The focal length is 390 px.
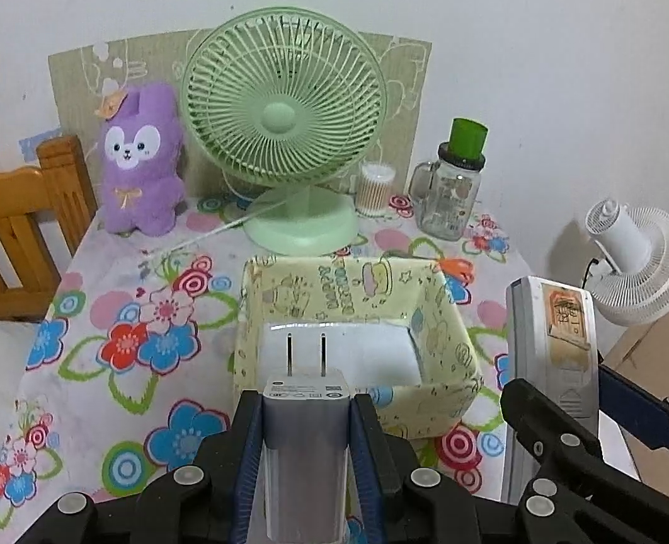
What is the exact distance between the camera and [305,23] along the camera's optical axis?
0.310 m

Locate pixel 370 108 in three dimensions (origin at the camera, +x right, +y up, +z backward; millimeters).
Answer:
(40, 172, -380)

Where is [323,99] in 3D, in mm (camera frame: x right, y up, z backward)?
(-8, 167, -348)

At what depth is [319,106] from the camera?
35.3 centimetres

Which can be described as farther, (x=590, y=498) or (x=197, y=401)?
(x=197, y=401)

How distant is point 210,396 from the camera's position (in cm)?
35.7

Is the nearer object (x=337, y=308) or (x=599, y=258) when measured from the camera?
(x=337, y=308)

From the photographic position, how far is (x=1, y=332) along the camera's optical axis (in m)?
0.431

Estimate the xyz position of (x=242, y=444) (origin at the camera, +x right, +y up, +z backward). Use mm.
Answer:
(-22, -42, -85)

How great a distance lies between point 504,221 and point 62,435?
0.862m

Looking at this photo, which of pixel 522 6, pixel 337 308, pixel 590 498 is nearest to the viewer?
pixel 590 498

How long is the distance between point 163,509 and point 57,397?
0.381 metres

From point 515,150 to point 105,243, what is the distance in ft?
2.455

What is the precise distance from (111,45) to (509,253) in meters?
0.708

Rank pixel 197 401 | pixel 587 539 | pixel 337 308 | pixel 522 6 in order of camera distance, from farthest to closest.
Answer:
pixel 522 6 > pixel 337 308 > pixel 197 401 > pixel 587 539

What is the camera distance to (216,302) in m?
0.452

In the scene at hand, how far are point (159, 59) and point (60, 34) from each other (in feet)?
0.575

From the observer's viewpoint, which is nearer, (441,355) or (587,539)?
(587,539)

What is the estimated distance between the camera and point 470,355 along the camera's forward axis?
308mm

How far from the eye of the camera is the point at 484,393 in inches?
15.45

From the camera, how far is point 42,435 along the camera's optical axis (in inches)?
11.10

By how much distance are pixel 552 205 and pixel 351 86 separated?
65.2cm

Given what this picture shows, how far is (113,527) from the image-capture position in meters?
0.055
